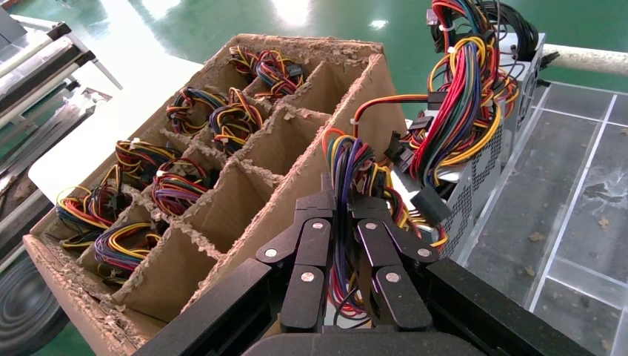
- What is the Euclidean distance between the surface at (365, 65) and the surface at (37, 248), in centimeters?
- Approx. 43.0 centimeters.
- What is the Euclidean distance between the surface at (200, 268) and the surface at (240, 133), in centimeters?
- Approx. 18.0 centimeters.
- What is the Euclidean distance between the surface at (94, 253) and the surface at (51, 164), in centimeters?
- Approx. 81.2 centimeters.
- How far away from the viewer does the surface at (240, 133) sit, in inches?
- Approx. 17.2 inches.
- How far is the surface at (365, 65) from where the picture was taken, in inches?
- Approx. 16.0 inches.
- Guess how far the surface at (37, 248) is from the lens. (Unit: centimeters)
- Approx. 34.9 centimeters.
